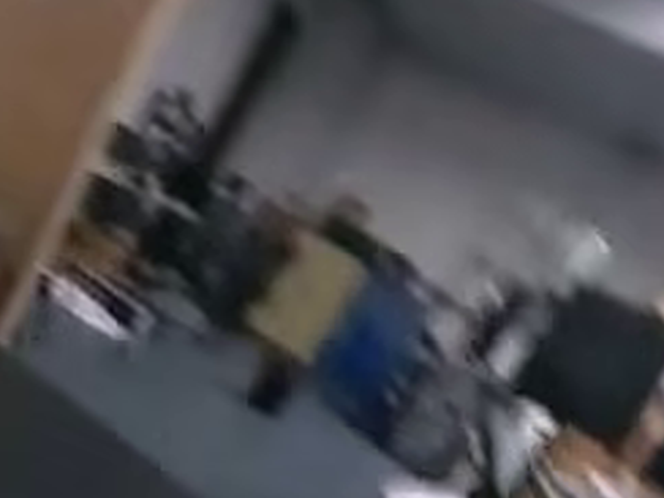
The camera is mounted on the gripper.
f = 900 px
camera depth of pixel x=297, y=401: 6.27 meters
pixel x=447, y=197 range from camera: 7.57 meters
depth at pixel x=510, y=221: 7.54 meters
